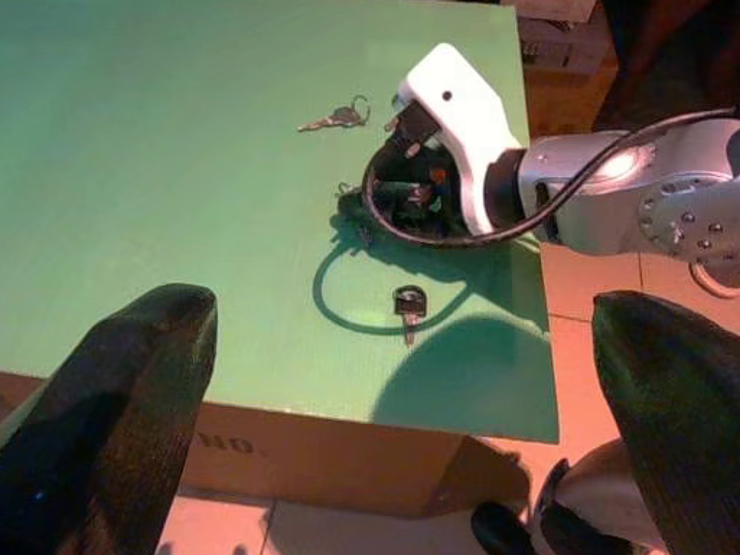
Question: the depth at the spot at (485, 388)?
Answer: 356 mm

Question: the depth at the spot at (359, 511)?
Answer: 810 mm

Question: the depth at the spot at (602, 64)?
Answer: 1043 mm

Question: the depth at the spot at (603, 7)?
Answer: 1085 mm

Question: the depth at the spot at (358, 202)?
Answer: 416 mm

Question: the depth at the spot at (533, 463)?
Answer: 872 mm

